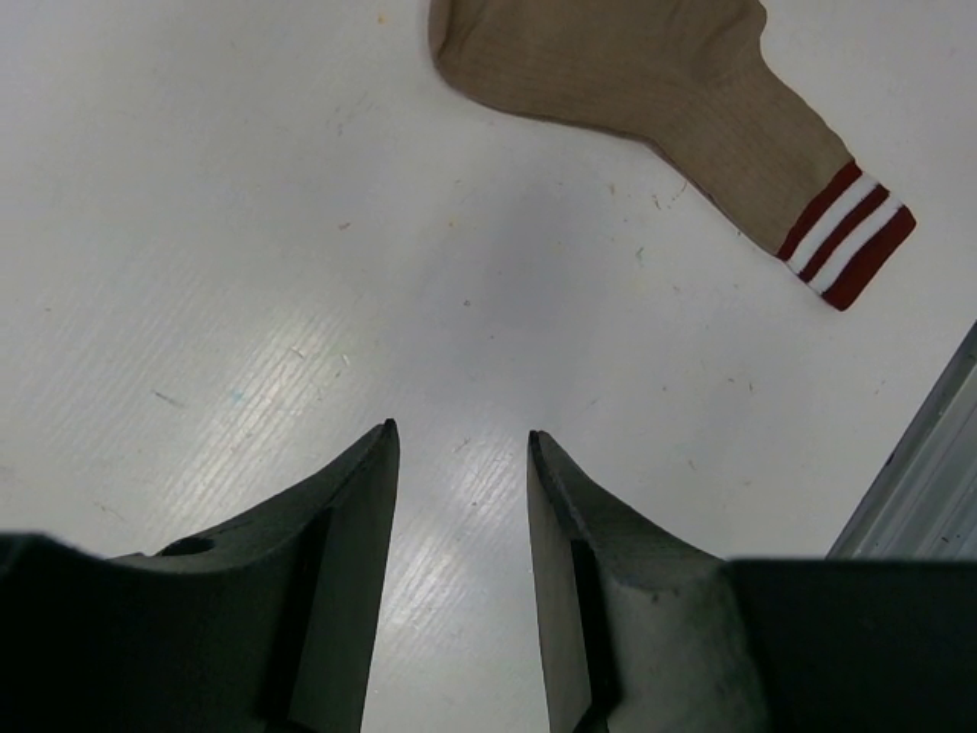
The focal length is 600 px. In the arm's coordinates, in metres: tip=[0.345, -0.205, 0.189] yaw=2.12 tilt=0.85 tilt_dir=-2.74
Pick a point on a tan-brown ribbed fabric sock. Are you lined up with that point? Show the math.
Tan-brown ribbed fabric sock: at (669, 75)
Going straight down, the gripper lands at: (422, 389)
Error right in the picture ~ 0.133 m
Error up in the picture ~ 0.174 m
Picture right, in the arm's axes = (cos(yaw), sin(yaw)) = (cos(2.12), sin(2.12)) = (-0.522, 0.853)
Picture up, in the arm's axes = (-sin(yaw), cos(yaw)) = (-0.853, -0.522)
Move = error right * picture right + error up * picture up = 0.133 * (-0.522, 0.853) + 0.174 * (-0.853, -0.522) = (-0.218, 0.023) m
New position = tip + move = (0.345, -0.205) + (-0.218, 0.023) = (0.127, -0.182) m
Length of the move = sqrt((-0.218)**2 + 0.023**2) = 0.219 m
Lined up (within 0.02 m)? 0.219 >= 0.02, so no
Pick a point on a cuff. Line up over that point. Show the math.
Cuff: at (852, 225)
Going straight down, the gripper lands at: (422, 389)
Error right in the picture ~ 0.252 m
Error up in the picture ~ 0.098 m
Picture right, in the arm's axes = (cos(yaw), sin(yaw)) = (cos(2.12), sin(2.12)) = (-0.522, 0.853)
Picture up, in the arm's axes = (-sin(yaw), cos(yaw)) = (-0.853, -0.522)
Move = error right * picture right + error up * picture up = 0.252 * (-0.522, 0.853) + 0.098 * (-0.853, -0.522) = (-0.215, 0.164) m
New position = tip + move = (0.345, -0.205) + (-0.215, 0.164) = (0.130, -0.041) m
Length of the move = sqrt((-0.215)**2 + 0.164**2) = 0.270 m
Lined up to begin with (within 0.02 m)? 0.270 >= 0.02, so no
